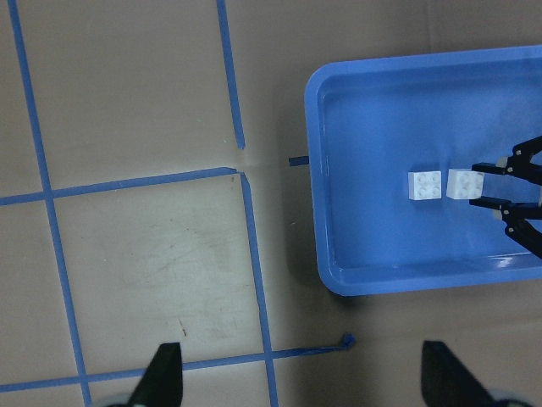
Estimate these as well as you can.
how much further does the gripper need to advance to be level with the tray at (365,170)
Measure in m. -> Around 0.326m forward.
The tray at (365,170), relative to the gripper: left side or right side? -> Right, as far as I can tell.
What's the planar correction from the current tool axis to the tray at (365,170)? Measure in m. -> Move 0.097m right and 0.064m up.
